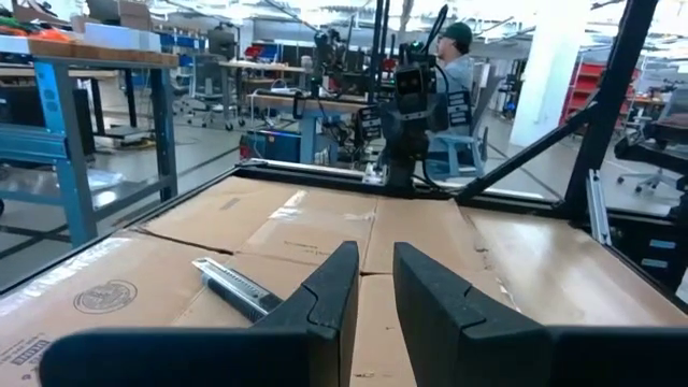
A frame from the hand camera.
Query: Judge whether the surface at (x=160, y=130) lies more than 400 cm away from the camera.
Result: nope
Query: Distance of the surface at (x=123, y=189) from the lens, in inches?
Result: approximately 64.9 in
